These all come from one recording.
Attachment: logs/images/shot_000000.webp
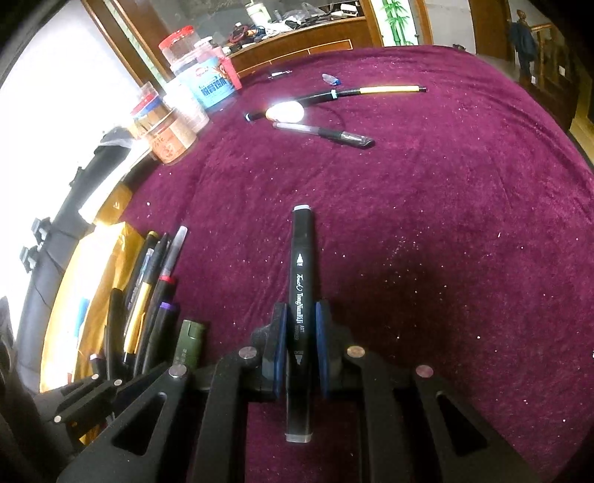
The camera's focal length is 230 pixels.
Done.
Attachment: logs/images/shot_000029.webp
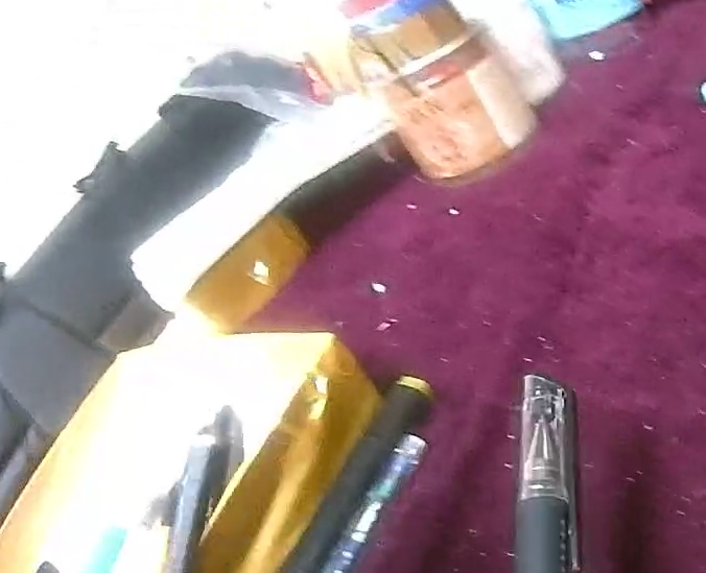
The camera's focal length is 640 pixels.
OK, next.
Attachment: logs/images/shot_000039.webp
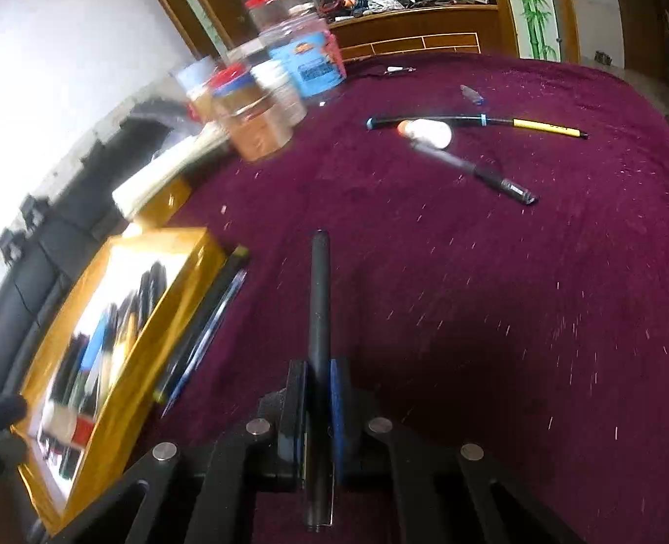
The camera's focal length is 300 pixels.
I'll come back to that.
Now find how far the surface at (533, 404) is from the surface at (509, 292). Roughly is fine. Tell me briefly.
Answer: Estimated: 7 cm.
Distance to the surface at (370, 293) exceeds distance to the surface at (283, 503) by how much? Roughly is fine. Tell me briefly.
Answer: It's 7 cm farther away.
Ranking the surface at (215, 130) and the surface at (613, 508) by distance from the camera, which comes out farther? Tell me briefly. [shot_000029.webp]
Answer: I'd go with the surface at (215, 130).
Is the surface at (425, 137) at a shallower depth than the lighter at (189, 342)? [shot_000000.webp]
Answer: Nope
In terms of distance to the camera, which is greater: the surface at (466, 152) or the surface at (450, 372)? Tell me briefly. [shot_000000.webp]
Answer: The surface at (466, 152), it's more distant.
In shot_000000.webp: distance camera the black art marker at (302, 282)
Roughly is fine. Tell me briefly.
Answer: Maybe 13 cm.
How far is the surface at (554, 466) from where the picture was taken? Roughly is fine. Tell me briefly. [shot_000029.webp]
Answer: I'd say 13 cm.
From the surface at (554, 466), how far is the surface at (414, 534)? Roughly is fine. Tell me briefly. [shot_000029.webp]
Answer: I get 9 cm.
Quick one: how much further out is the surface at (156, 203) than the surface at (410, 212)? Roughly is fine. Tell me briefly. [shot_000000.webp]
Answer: Estimated 14 cm.
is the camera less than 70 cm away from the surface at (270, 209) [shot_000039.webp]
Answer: Yep
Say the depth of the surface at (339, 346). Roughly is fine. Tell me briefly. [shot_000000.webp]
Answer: It's about 8 cm away.
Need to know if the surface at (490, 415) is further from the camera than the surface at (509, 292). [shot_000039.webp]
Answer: Nope
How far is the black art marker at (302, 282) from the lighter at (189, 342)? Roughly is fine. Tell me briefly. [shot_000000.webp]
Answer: Approximately 9 cm.
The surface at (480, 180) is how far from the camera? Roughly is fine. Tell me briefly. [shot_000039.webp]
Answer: The depth is 23 cm.
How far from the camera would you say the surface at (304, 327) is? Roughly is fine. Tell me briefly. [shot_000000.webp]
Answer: Around 11 cm.
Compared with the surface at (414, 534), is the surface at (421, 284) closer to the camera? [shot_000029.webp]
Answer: Nope
